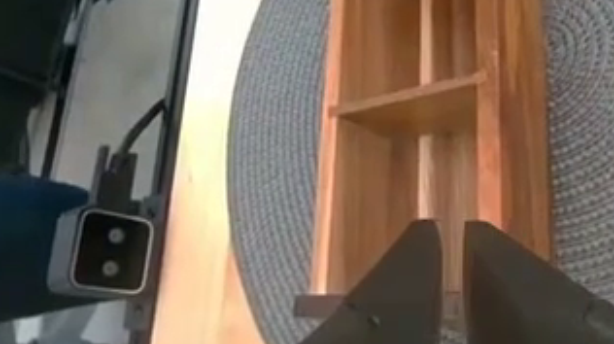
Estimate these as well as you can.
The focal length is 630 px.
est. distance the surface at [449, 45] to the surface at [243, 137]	5in
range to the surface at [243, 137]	14in
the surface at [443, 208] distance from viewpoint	10in
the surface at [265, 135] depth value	14in
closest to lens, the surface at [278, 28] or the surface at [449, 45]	The surface at [449, 45]
